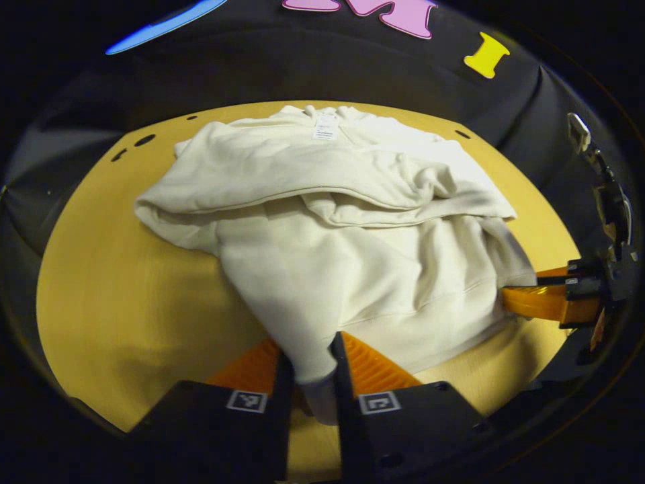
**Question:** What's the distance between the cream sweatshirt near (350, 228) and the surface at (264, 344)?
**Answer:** 12.6 cm

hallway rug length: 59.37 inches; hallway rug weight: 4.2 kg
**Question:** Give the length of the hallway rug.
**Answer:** The hallway rug is 59.37 inches long.

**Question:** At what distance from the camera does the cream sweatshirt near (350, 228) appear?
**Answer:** 18.7 cm

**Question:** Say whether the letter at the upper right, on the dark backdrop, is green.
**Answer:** No, that letter is yellow.

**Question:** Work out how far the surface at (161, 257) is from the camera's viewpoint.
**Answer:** 16.4 cm

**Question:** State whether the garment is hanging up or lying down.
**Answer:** Lying down, loosely bunched

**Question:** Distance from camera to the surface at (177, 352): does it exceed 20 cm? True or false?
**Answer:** false

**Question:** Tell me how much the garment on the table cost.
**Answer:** The photo can't show what the garment cost.

